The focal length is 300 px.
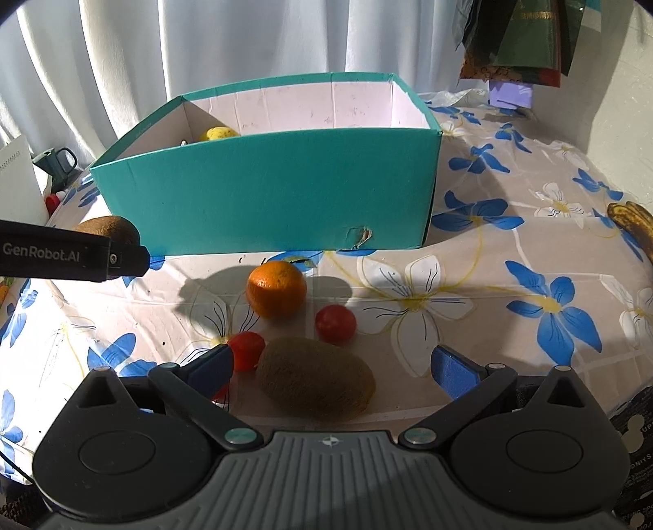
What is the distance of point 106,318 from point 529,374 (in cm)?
34.7

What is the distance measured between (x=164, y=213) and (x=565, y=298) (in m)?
0.356

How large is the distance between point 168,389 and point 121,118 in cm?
60.5

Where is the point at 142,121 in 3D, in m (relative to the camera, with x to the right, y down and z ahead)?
(-0.210, -0.171, 0.261)

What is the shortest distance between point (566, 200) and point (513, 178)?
8.3cm

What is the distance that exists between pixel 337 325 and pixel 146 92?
1.804ft

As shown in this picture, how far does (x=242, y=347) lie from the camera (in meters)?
0.181

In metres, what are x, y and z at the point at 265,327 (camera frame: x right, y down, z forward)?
(-0.046, 0.038, 0.212)

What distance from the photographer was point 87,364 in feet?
0.622

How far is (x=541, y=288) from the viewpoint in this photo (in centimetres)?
21.9

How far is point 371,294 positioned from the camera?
0.746 feet

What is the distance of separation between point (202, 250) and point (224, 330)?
0.293 feet

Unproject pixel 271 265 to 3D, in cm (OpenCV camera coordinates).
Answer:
(-3.9, -0.6, 20.0)

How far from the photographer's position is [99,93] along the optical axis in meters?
0.374

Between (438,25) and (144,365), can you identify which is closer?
(144,365)

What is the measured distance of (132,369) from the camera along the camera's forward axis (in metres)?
0.188

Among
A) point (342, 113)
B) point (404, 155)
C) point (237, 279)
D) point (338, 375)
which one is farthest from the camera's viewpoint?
point (342, 113)

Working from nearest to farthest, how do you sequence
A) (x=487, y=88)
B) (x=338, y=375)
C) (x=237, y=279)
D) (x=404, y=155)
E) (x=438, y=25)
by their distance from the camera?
1. (x=338, y=375)
2. (x=404, y=155)
3. (x=237, y=279)
4. (x=438, y=25)
5. (x=487, y=88)

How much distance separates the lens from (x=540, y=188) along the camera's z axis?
0.323 meters

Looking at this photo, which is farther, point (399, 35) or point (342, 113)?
point (399, 35)

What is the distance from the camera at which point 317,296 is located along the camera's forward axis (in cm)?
22.9

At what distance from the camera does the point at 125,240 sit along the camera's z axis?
0.149 metres
